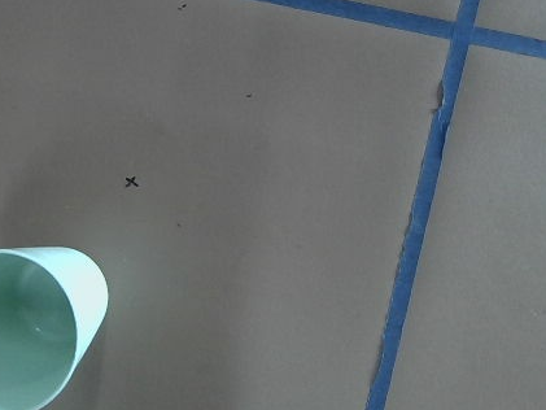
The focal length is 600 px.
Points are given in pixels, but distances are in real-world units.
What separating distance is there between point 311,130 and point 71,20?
15.4cm

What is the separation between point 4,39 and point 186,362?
8.54 inches

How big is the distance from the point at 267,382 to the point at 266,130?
14.4 cm

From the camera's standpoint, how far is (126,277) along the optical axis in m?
0.35

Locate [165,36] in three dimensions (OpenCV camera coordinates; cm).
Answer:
(-6.2, -9.7, 33.8)

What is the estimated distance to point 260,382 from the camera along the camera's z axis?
0.35m

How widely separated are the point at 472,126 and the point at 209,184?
0.497 feet

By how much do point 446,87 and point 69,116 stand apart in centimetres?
21.7

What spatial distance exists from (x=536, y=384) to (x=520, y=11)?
0.682 feet

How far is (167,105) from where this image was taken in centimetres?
34.1

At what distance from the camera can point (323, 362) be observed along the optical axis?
13.82 inches

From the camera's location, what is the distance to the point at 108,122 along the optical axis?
1.120 ft

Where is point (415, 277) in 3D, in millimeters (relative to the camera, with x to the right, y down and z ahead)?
(80, 40, 348)

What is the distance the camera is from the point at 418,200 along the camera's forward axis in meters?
0.34

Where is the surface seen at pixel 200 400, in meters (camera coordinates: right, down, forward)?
(-0.042, 0.112, 0.353)

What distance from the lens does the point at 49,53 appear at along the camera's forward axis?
0.34m

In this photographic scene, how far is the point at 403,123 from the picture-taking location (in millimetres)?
341

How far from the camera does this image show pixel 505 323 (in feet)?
1.15
